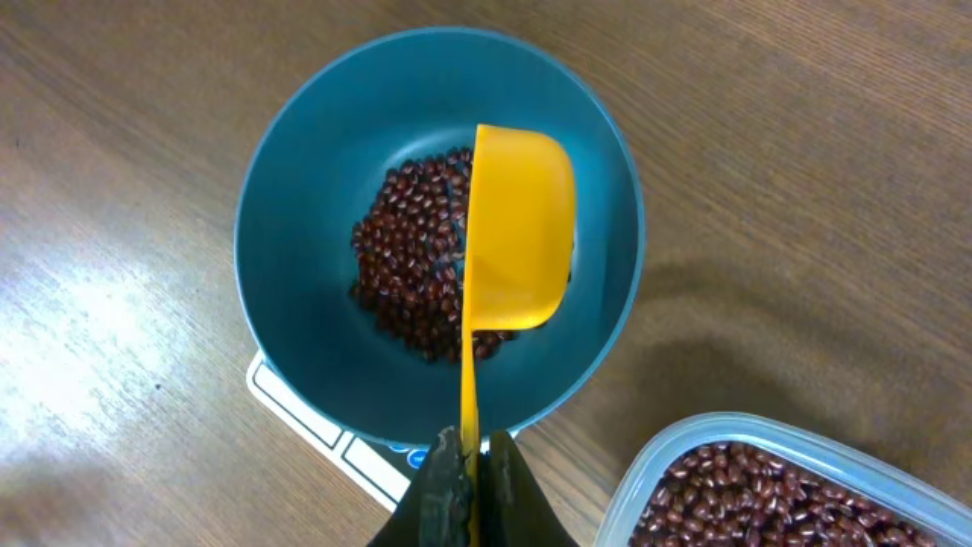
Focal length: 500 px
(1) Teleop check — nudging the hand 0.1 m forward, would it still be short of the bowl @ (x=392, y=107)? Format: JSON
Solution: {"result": true}
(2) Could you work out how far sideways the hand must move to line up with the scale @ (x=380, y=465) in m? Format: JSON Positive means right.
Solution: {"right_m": -0.058}
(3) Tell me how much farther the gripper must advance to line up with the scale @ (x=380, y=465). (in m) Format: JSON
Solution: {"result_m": 0.135}
